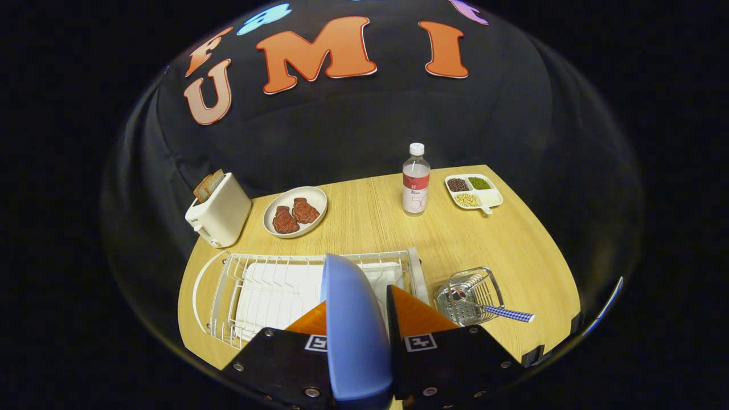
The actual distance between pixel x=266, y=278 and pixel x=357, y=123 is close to 54.8 cm.
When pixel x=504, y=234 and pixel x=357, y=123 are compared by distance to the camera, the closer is pixel x=504, y=234.
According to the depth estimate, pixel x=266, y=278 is 32.9 cm from the camera.
